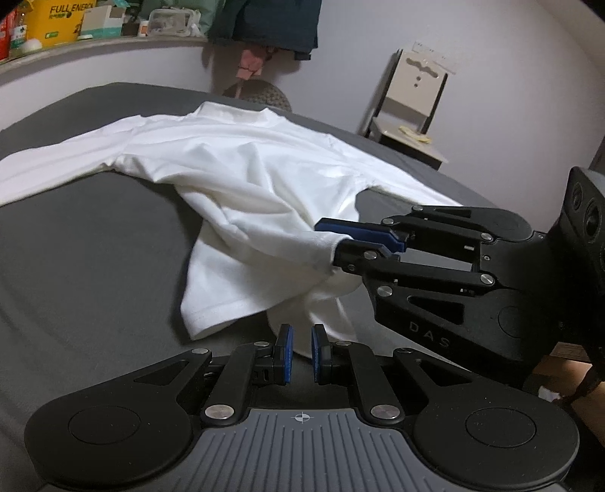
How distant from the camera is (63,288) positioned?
7.02 inches

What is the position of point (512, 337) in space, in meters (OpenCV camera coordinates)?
(0.094, 0.033, 0.096)

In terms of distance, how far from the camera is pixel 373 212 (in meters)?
0.43

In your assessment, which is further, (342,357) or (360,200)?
(360,200)

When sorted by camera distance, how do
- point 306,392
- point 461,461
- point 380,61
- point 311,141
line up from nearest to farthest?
point 461,461
point 306,392
point 311,141
point 380,61

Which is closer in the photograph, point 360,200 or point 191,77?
point 360,200

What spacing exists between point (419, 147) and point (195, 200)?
154.2 centimetres

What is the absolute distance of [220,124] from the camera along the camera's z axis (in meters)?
0.46

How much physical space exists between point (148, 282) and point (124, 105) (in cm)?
54.1

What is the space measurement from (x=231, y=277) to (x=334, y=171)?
326 millimetres

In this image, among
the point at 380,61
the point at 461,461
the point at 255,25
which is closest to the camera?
the point at 461,461

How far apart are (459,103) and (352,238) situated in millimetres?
2034

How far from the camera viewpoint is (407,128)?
167.8 cm

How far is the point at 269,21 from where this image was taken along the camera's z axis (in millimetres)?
1034

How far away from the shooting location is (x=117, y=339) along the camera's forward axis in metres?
0.17

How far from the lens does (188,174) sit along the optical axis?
0.29m

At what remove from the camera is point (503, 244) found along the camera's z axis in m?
0.14

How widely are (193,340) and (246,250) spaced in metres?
0.08

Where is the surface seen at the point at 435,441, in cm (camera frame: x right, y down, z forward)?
(2.9, 3.8, 4.6)

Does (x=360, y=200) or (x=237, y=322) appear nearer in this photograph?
(x=237, y=322)

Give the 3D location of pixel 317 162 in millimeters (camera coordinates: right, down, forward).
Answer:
(32, -178, 483)

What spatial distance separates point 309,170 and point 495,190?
2.21 meters

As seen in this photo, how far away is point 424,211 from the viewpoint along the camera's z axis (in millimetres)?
176
